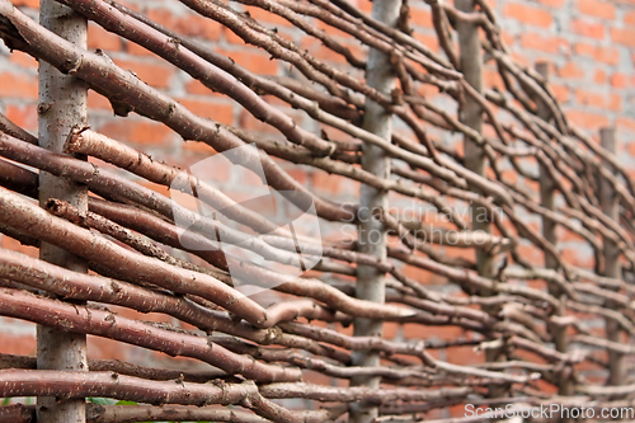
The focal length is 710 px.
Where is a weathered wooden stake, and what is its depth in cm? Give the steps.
Position in the image: (551, 238)
Edges: (539, 62), (564, 393)
Span in pixels = sqrt((564 - 539)**2 + (393 - 62)**2) = 332 px
Real span ~ 100.6 cm
Distance = focal length * real span / span in pixels = 710 * 100.6 / 332 = 215.1 cm
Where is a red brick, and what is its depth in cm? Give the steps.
Position in the image: (137, 131)
Edges: (99, 127), (172, 136)
Span in pixels = sqrt((172 - 99)**2 + (136 - 127)**2) = 74 px
Real span ~ 22.4 cm
Distance = focal length * real span / span in pixels = 710 * 22.4 / 74 = 214.9 cm
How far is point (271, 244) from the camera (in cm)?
150.2
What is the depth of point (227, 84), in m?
1.408
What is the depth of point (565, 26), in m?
2.828
